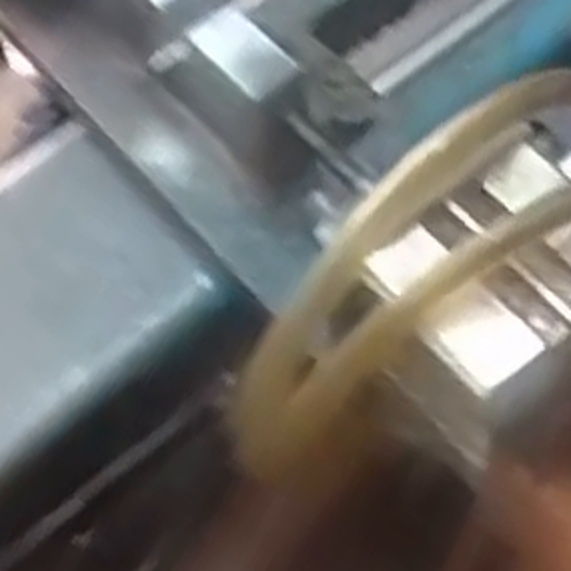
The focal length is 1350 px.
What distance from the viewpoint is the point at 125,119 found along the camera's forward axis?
0.389 meters

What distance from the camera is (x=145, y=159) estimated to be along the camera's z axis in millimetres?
381

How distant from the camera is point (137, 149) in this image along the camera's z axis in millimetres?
385

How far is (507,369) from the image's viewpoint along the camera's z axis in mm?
271

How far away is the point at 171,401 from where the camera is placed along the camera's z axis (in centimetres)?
39.1

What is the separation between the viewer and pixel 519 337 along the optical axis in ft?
0.899

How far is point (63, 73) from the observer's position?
1.301 feet

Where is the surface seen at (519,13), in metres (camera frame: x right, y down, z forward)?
(0.074, -0.087, 0.419)

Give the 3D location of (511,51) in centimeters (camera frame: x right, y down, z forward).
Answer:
(6.9, -7.2, 40.4)

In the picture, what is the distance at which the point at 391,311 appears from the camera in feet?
0.913

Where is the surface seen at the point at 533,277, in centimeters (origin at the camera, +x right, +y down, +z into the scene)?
(5.2, -0.2, 28.2)

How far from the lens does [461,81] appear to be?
1.311 ft
